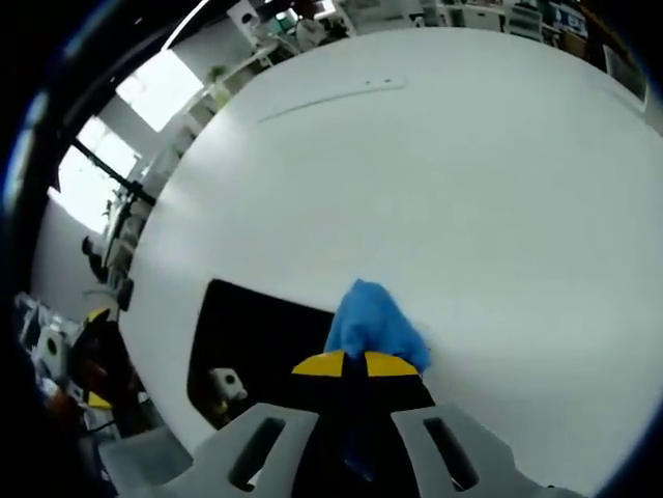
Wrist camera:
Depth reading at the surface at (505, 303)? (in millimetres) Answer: Roughly 112 millimetres.
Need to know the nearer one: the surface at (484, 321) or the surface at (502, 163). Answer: The surface at (484, 321).
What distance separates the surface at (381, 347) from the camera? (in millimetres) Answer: Roughly 114 millimetres.
